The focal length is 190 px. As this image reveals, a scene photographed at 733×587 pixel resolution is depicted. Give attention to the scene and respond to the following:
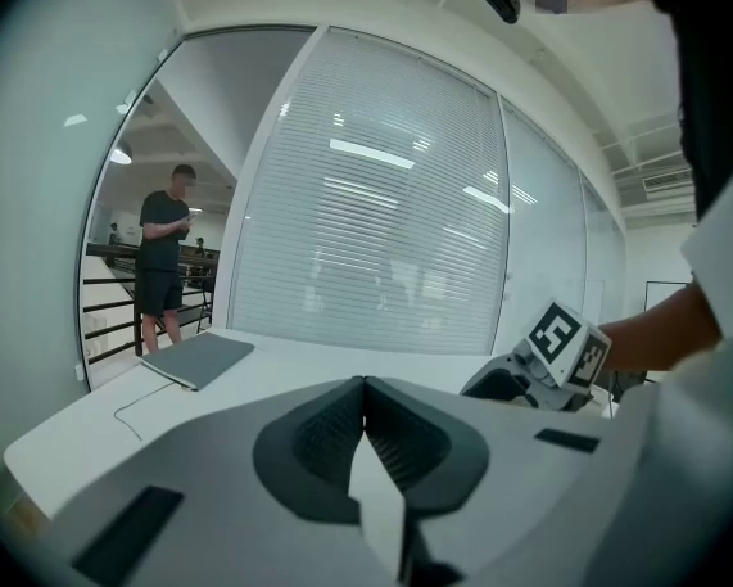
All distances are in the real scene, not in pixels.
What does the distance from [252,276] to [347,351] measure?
0.38 metres

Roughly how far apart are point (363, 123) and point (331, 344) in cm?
82.3

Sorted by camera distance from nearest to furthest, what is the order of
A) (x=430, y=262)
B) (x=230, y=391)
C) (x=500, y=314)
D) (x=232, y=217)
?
(x=230, y=391)
(x=232, y=217)
(x=430, y=262)
(x=500, y=314)

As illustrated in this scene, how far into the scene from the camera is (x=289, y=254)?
58.1cm

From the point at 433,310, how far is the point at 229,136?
260.6 centimetres

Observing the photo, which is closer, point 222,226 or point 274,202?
point 274,202

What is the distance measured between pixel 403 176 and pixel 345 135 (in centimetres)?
26.3

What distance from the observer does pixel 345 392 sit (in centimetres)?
8.7

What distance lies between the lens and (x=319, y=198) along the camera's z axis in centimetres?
58.1

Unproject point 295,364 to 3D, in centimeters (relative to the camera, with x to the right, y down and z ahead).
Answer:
(-16.8, 17.2, 43.9)

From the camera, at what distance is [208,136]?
3.792ft

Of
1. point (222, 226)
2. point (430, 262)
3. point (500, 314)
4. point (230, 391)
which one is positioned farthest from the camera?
point (222, 226)

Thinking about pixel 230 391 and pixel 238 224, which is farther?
pixel 238 224

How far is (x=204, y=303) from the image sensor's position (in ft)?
6.49

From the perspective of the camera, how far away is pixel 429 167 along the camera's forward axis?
65.0cm

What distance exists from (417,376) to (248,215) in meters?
0.69

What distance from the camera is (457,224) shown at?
27.39 inches

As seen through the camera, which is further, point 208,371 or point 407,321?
point 407,321

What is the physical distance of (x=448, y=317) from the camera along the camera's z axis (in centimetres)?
72.3

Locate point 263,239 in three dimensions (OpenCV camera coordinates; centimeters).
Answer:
(-32.8, -17.0, 55.8)

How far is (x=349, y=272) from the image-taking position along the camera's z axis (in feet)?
2.06

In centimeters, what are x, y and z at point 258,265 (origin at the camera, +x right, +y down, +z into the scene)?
(-34.4, -8.7, 56.3)

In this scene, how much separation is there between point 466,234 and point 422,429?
0.80m
